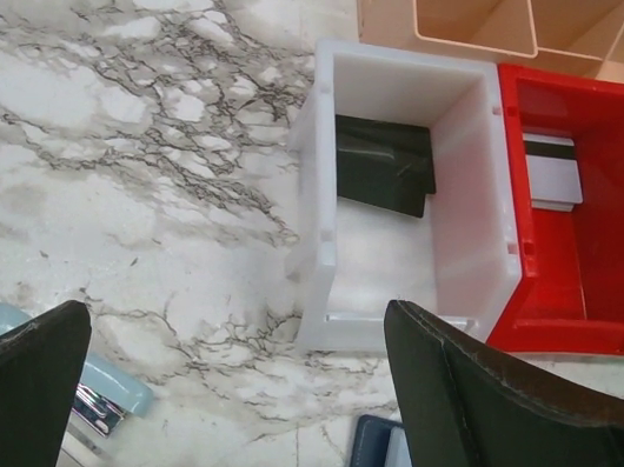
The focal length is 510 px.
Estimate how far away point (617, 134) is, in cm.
35.9
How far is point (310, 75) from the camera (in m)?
0.388
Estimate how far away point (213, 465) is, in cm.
30.5
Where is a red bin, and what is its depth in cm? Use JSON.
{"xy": [606, 282], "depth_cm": 35.9}
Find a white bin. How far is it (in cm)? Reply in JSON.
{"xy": [371, 257], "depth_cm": 35.7}
